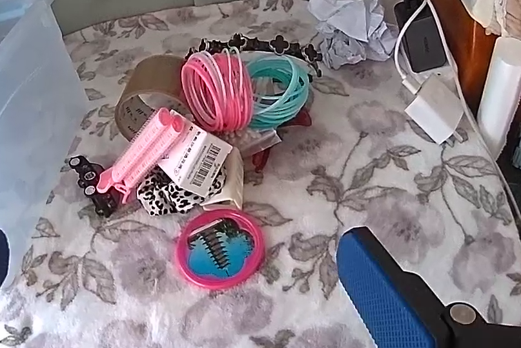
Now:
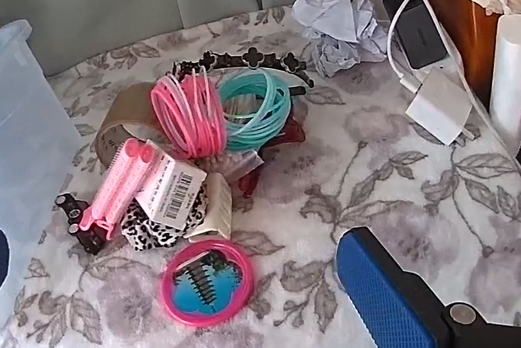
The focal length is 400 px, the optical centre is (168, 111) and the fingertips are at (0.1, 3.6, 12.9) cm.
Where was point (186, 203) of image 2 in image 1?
[211, 172]
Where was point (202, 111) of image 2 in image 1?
[234, 89]
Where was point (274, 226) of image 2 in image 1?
[282, 200]
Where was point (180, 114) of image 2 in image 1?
[215, 90]
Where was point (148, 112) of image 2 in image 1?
[171, 84]
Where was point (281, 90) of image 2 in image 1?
[302, 78]
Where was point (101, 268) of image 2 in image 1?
[113, 230]
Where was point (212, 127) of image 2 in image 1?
[241, 105]
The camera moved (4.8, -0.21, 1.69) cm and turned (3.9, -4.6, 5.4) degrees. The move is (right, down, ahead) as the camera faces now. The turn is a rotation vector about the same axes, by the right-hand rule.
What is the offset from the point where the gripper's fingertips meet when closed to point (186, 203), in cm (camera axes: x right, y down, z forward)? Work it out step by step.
Same point in image 1: (211, 172)
Lens distortion: small
Corrected for the turn = (211, 172) rotated by (-3.9, 4.6, -5.4) degrees = (252, 195)
Disparity in x = 252 - 186 = 66 px
Pixels from centre = 252 - 168 = 84 px
Depth = (focal length · move right - pixels from centre · move ahead) / disparity = (400 · 4.8 - 84 · 1.69) / 66 = (1920 - 141.96) / 66 = 1778.04 / 66 = 26.9 cm
Right of the camera = (x - centre x) · depth / focal length = (186 - 168) · 26.9 / 400 = 1.2 cm
Down from the camera = (y - centre y) · depth / focal length = (203 - 111) · 26.9 / 400 = 6.2 cm
From the fingertips = (right, down, depth) - fingertips = (1.2, 6.2, 26.9) - (0.1, 3.6, 12.9) = (1.1, 2.6, 14.0) cm
Is that point where the fingertips would close? no
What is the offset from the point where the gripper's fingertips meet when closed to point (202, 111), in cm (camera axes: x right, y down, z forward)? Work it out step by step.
Same point in image 1: (234, 89)
Lens distortion: small
Corrected for the turn = (234, 89) rotated by (-3.9, 4.6, -5.4) degrees = (266, 108)
Disparity in x = 266 - 202 = 64 px
Pixels from centre = 266 - 168 = 98 px
Depth = (focal length · move right - pixels from centre · move ahead) / disparity = (400 · 4.8 - 98 · 1.69) / 64 = (1920 - 165.62) / 64 = 1754.38 / 64 = 27.4 cm
Right of the camera = (x - centre x) · depth / focal length = (202 - 168) · 27.4 / 400 = 2.3 cm
Down from the camera = (y - centre y) · depth / focal length = (111 - 111) · 27.4 / 400 = 0.0 cm
From the fingertips = (right, down, depth) - fingertips = (2.3, 0.0, 27.4) - (0.1, 3.6, 12.9) = (2.2, -3.6, 14.5) cm
Is that point where the fingertips would close? no
